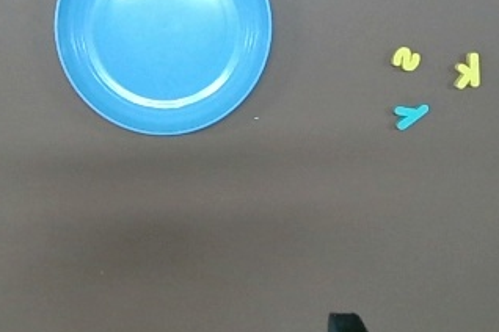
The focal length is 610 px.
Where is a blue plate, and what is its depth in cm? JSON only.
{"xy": [163, 8], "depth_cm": 56.4}
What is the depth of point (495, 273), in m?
0.61
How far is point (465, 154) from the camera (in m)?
0.59
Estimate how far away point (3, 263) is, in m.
0.61
